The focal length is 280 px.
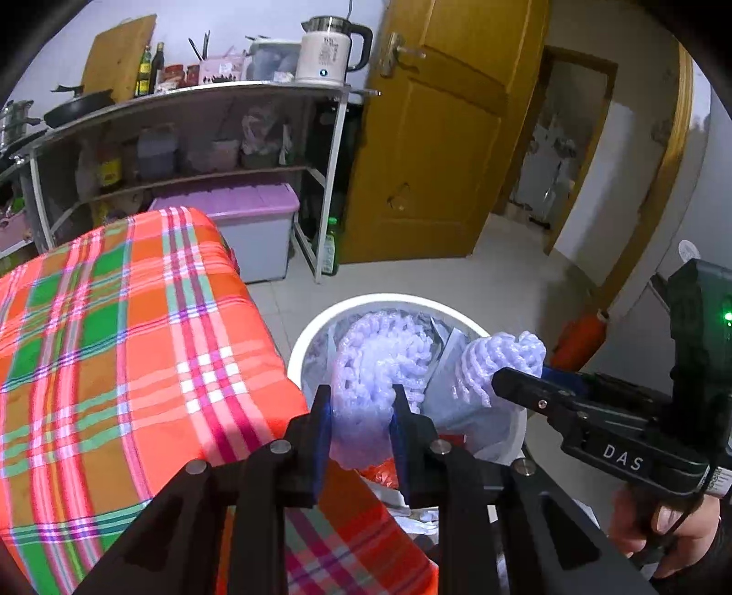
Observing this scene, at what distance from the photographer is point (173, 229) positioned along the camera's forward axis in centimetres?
28.1

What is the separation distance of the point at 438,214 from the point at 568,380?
121.9 cm

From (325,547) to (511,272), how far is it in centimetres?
177.0

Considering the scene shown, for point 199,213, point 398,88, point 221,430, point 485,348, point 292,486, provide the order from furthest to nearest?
point 398,88 > point 199,213 > point 485,348 > point 221,430 > point 292,486

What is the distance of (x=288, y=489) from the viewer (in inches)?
2.60

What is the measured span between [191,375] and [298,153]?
1103 millimetres

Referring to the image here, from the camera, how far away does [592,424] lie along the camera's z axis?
80 mm

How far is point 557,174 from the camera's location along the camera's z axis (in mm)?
2476

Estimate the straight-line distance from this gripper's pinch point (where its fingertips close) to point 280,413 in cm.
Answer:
6.2

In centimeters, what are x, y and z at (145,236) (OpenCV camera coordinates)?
(-27.0, -10.3, 26.1)

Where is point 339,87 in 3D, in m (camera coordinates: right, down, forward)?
(-0.064, -0.638, 0.576)

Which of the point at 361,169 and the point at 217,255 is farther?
the point at 361,169

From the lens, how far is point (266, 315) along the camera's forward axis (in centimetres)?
93.2

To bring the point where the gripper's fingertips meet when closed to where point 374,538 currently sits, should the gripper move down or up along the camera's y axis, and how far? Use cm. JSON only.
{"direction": "down", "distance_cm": 8.1}

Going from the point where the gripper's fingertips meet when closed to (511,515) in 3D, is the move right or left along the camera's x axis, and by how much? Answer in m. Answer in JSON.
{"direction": "right", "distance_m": 0.040}

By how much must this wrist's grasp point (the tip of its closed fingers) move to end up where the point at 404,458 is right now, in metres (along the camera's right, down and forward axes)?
(0.013, 0.007, -0.054)

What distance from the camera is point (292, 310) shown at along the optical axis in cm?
97.0

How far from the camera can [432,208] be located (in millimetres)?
1180

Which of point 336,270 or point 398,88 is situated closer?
point 398,88

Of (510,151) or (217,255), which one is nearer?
(217,255)

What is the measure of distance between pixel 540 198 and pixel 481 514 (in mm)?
3664

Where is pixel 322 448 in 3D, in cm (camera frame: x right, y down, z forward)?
(-1.4, 4.3, 8.6)

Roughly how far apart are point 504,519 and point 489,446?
22.7 centimetres

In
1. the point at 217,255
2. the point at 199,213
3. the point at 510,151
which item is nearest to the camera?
the point at 217,255

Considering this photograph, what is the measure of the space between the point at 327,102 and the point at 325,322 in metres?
1.114

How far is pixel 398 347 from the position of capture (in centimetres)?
12.4

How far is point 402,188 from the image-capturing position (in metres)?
1.047
